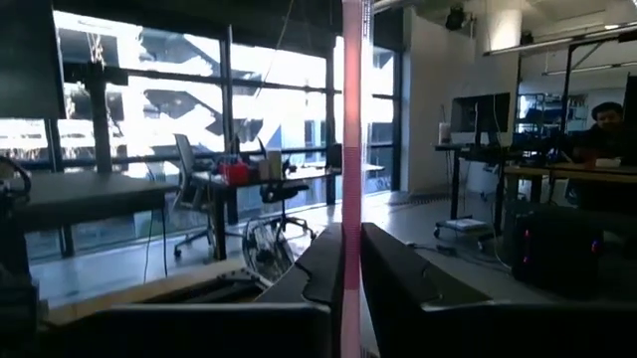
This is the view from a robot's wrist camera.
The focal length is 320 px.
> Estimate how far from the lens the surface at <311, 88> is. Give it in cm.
That's 367.1cm.
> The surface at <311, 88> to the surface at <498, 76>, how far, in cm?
About 262.3cm apart.
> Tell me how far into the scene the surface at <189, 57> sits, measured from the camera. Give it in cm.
About 299.6cm.
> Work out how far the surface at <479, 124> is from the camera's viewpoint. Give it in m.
Depth: 2.889m.
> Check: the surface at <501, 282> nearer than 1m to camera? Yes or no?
no
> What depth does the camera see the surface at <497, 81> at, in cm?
434.4cm, roughly.
